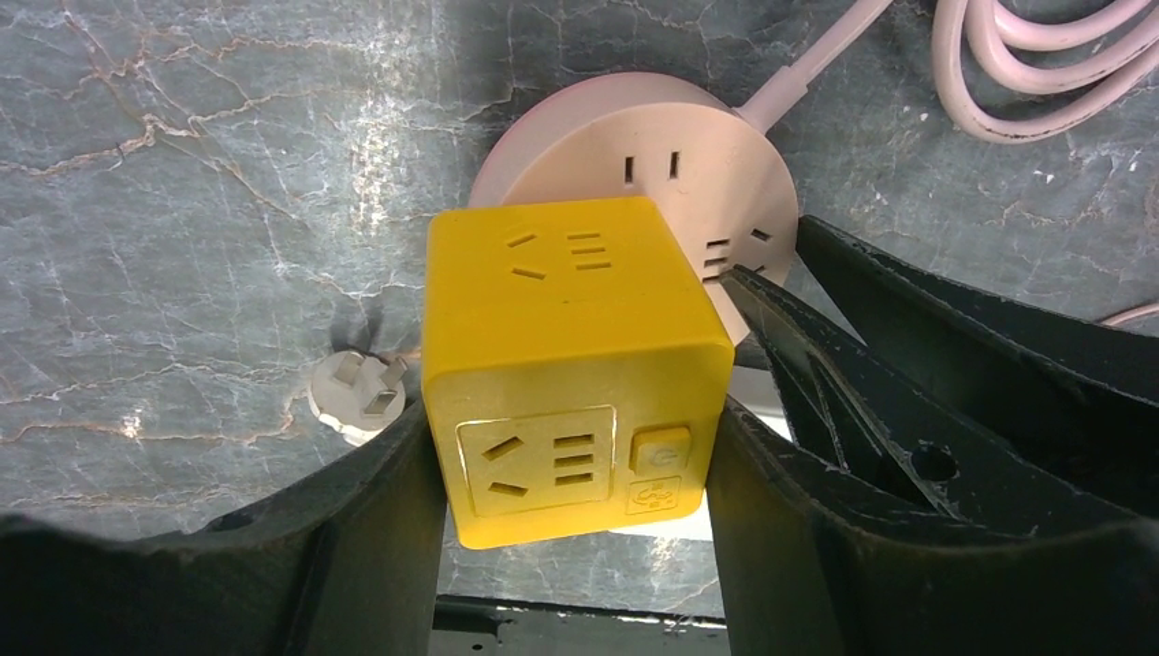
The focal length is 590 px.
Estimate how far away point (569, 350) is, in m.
0.105
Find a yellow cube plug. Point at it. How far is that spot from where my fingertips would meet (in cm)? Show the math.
Where the fingertips would meet: at (580, 403), depth ≈ 14.9 cm
Yellow cube plug: at (577, 345), depth ≈ 10.6 cm
Forward = object depth - fingertip depth = 10.6 - 14.9 = -4.3 cm
Right of the fingertips ≈ 0.0 cm
Down from the fingertips ≈ -1.6 cm
Straight-line distance = √(forward² + right² + down²) = √((-4.3)² + 0.0² + (-1.6)²) = 4.6 cm
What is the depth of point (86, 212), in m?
0.183
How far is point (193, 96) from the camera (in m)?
0.168
